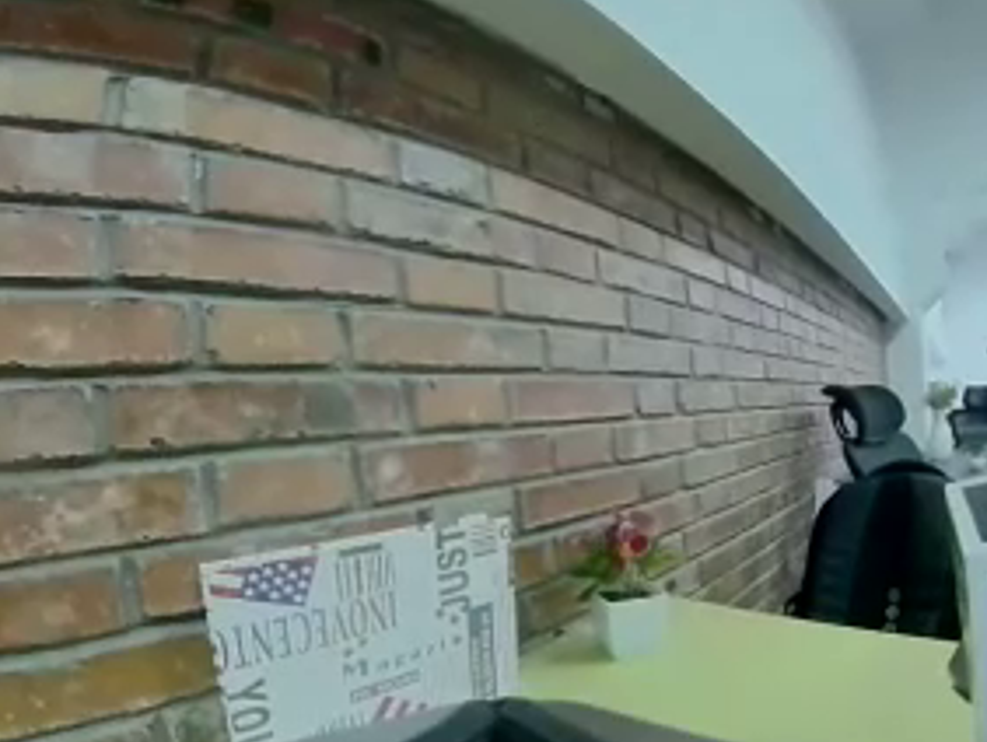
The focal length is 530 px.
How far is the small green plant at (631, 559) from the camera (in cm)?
54.3
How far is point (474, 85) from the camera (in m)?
0.521
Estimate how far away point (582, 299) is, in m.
0.639
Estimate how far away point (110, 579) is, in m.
0.306
